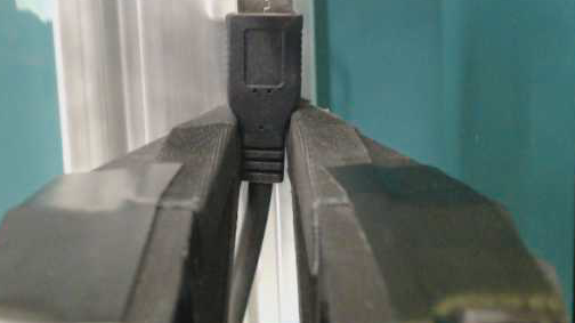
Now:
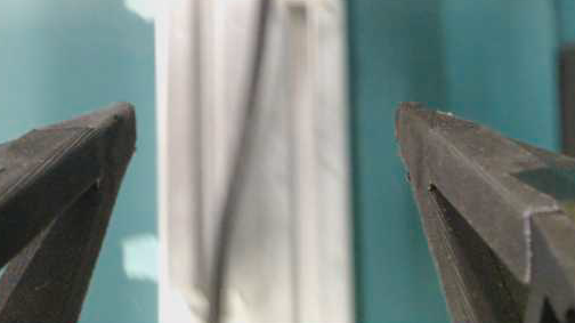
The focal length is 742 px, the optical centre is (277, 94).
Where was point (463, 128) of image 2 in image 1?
on the gripper
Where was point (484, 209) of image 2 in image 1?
on the gripper
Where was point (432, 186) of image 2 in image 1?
on the gripper
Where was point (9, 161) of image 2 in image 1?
on the gripper
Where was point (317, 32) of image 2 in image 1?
hidden
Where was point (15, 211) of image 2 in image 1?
on the gripper
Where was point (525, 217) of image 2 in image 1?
on the gripper
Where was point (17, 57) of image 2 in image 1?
out of view
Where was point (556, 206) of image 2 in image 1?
on the gripper
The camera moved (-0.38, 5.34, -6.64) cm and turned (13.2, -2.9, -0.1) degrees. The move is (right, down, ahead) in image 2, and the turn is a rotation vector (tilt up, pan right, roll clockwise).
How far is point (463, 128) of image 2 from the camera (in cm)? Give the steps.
Same point in image 1: it moves with the camera, so can't triangulate
Depth by eye ≈ 12.6 cm
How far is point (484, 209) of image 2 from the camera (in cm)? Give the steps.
Same point in image 1: it moves with the camera, so can't triangulate
Depth by eye ≈ 10.2 cm
